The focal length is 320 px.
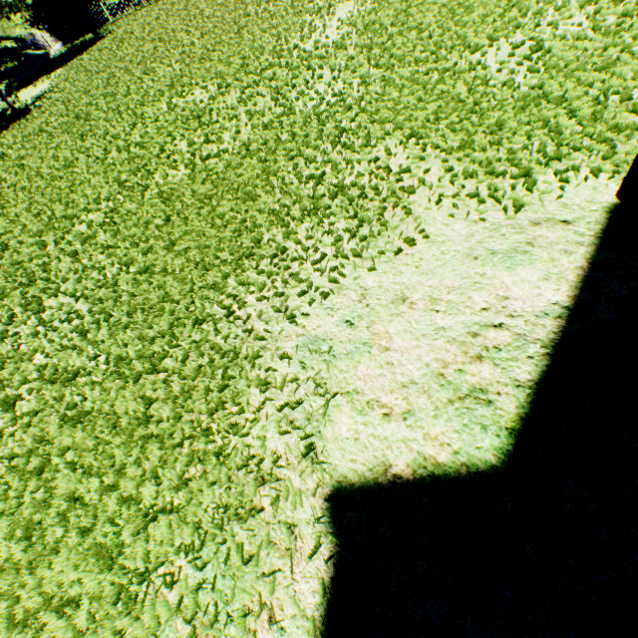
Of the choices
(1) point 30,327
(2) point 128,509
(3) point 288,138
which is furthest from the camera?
(3) point 288,138

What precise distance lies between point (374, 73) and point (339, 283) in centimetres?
447

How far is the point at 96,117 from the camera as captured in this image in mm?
8961

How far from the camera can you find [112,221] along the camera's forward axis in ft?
16.6

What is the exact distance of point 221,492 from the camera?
235 cm

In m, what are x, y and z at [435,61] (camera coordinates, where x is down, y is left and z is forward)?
(-4.02, -1.81, 4.97)

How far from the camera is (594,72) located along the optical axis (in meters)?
3.81

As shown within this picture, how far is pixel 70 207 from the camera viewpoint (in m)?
5.87

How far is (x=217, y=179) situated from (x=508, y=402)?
472 centimetres

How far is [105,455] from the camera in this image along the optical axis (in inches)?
107

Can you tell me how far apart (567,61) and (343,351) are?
15.4 feet

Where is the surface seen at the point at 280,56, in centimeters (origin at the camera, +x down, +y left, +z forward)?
(-594, 87, 722)

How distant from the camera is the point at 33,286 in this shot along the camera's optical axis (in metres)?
4.72

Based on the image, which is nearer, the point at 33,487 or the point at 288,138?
the point at 33,487

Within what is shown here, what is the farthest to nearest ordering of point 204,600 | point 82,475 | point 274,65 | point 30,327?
point 274,65, point 30,327, point 82,475, point 204,600

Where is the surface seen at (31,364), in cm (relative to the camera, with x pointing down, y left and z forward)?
(52, 329, 365)

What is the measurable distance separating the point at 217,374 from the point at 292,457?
1.04 metres

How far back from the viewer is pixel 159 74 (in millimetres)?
9492

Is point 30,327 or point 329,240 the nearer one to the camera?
point 329,240

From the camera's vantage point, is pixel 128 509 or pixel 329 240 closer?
pixel 128 509

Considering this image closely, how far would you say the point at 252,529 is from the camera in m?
2.15

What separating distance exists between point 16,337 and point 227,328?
3106 millimetres

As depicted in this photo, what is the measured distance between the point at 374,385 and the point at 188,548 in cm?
171
